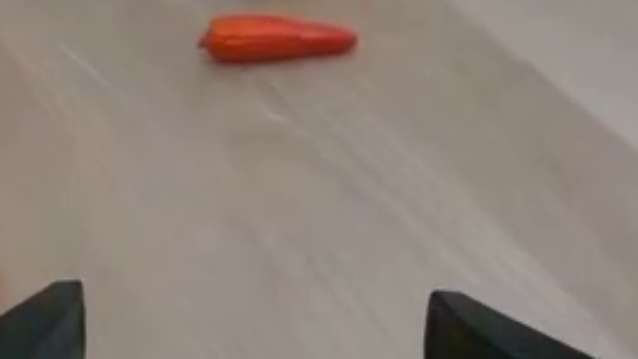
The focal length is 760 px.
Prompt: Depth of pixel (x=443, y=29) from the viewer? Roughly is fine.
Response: 28 cm

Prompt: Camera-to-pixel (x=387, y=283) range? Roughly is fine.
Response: 23 cm

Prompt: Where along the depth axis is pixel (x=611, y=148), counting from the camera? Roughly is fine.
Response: 25 cm

